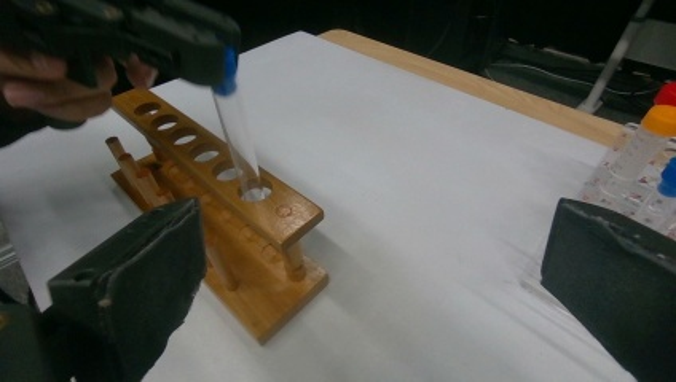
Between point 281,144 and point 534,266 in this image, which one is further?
point 281,144

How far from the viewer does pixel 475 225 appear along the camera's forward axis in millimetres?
310

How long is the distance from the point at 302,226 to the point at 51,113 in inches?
6.53

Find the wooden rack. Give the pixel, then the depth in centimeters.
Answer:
[217, 198], 23.0 centimeters

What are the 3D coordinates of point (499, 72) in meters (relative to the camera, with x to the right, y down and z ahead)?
(0.845, -0.616, 1.797)

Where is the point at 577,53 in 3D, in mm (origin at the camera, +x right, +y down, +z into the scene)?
(1318, -754, 1886)

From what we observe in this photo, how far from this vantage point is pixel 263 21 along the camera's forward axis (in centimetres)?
131.4

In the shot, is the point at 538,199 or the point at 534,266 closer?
the point at 534,266

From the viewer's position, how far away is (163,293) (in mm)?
68

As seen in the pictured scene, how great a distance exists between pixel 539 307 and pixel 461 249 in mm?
69

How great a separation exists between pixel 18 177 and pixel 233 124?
33.7 cm

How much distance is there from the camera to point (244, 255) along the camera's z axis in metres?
0.273

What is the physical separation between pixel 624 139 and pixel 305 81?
37.8cm

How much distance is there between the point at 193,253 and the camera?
3.13 inches

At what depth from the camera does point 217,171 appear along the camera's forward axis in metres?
0.245

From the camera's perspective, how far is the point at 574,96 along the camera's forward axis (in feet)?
5.302

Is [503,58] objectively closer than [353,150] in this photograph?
No

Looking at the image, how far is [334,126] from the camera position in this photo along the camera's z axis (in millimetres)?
424
